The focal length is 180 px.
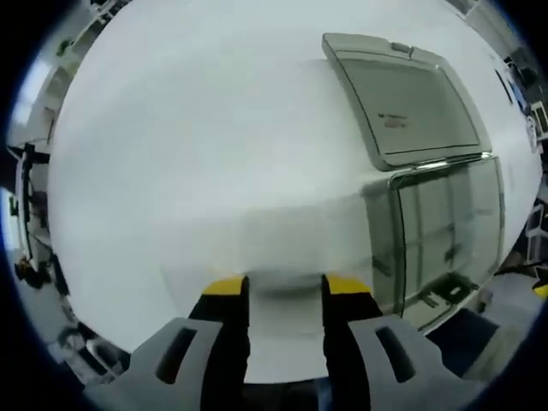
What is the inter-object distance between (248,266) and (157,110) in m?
0.165

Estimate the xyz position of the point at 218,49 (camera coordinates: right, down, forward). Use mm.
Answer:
(-64, -151, 129)

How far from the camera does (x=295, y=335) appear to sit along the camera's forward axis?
0.122 meters

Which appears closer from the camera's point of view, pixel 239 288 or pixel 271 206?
pixel 239 288

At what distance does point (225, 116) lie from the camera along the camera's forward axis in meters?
0.127

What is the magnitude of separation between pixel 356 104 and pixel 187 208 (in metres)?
0.140

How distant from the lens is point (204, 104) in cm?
12.8

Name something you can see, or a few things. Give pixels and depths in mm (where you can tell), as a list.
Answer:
- dual guide fixture [440,231]
- white table [171,128]: 128 mm

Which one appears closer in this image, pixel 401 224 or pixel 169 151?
pixel 401 224

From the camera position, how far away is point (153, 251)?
0.416 feet

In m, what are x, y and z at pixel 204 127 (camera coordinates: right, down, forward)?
(-0.062, -0.057, 0.127)

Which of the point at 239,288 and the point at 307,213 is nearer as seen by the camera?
the point at 239,288

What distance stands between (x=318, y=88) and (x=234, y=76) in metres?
0.072

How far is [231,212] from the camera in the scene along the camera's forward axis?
0.125 m

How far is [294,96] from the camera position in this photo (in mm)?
126

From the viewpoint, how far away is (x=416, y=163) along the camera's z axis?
81mm

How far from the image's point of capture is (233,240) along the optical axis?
4.92 inches

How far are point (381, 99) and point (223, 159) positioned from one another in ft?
0.402
